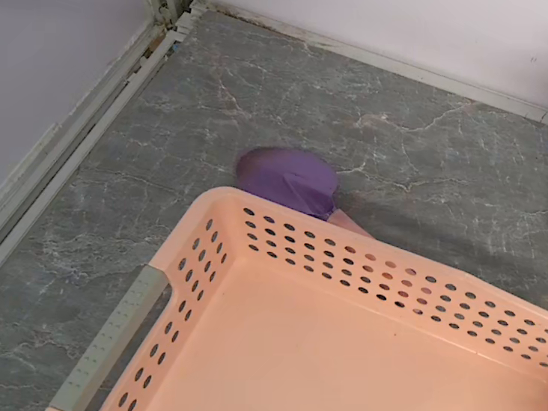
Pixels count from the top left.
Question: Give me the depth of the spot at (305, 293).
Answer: roughly 41.5 cm

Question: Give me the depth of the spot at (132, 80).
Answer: roughly 54.8 cm

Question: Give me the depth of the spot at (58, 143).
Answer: roughly 54.6 cm

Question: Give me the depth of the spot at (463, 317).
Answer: roughly 35.6 cm

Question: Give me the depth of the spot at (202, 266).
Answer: roughly 38.8 cm

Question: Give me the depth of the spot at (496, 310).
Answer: roughly 33.0 cm

